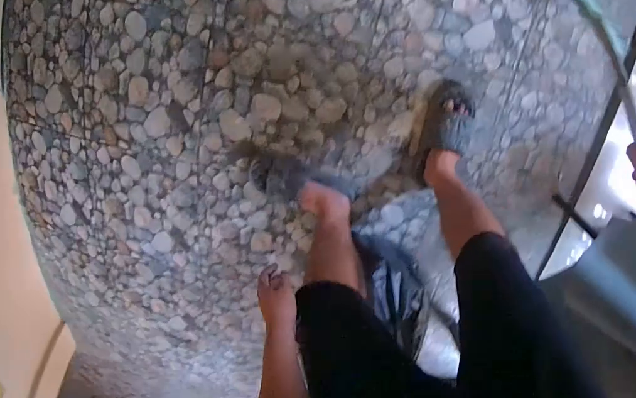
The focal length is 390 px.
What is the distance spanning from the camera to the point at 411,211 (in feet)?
3.757

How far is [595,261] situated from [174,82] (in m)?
1.144

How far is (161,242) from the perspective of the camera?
4.104ft

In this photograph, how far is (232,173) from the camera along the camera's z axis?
1.076 metres

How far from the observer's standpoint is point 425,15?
83.9cm

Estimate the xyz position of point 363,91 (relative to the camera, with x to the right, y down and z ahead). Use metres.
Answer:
(0.111, -0.271, 0.955)

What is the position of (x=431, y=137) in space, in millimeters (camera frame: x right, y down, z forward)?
(301, -164, 990)

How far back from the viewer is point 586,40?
0.841 m

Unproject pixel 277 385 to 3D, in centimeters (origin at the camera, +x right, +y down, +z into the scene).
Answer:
(-7.3, 25.4, 49.0)

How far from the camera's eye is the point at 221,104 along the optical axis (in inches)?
38.60

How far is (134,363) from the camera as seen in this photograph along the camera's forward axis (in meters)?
1.811

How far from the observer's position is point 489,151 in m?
1.021

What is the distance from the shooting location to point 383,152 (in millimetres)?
1030
